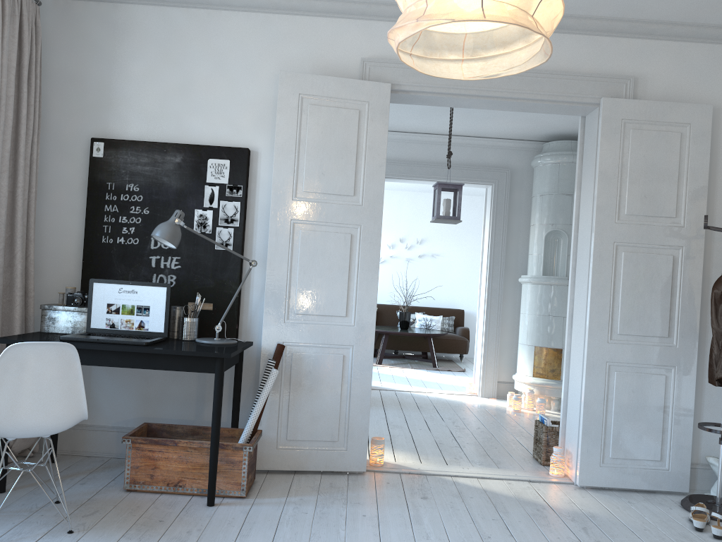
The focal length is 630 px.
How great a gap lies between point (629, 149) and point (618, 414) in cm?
159

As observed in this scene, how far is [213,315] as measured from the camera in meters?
3.75

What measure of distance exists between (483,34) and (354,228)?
2.39 metres

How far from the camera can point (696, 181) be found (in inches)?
147

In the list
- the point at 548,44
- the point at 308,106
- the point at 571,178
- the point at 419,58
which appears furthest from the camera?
the point at 571,178

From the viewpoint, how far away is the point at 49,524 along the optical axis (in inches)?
108

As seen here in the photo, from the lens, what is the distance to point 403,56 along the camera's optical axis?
1.31m

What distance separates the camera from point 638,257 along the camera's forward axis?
12.3ft

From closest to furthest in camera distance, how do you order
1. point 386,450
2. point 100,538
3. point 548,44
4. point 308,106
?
point 548,44 < point 100,538 < point 308,106 < point 386,450

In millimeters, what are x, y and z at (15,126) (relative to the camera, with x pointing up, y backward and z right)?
(876, -3518, -1942)

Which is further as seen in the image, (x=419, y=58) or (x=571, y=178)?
(x=571, y=178)

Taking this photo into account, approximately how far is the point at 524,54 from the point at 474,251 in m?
9.66

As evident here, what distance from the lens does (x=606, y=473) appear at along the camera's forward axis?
12.3 ft

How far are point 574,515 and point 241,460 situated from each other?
1.77m

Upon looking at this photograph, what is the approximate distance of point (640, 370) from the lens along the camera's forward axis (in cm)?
375

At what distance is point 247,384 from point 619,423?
2.24 m

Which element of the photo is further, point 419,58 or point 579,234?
point 579,234

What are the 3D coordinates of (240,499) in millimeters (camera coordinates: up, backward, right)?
(-1107, -3196, -615)

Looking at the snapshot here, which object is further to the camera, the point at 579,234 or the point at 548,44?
the point at 579,234

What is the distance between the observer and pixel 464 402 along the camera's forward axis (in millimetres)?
6411

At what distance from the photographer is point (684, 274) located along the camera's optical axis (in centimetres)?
374

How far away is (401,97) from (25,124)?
218 cm

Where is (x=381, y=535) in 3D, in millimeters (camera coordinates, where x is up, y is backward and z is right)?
(-1152, -2851, 92)
